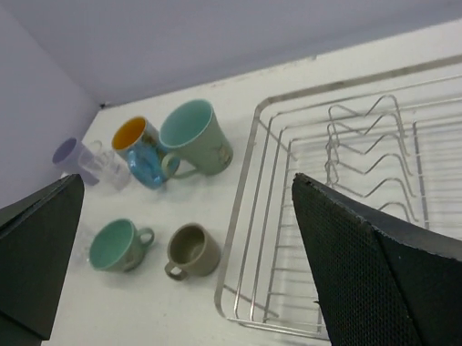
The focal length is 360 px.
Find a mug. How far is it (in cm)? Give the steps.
Location: (209, 154)
Opposite edges: (191, 101), (198, 172)
Size in the image = sqrt((198 - 191)^2 + (172 - 101)^2) = 71 px
Physical size: about 12.7 cm
Depth = focal length * physical size / size in the image = 360 * 12.7 / 71 = 64.4 cm
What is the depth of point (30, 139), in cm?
93.9
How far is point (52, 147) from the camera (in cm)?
99.0
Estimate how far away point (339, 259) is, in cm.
10.2
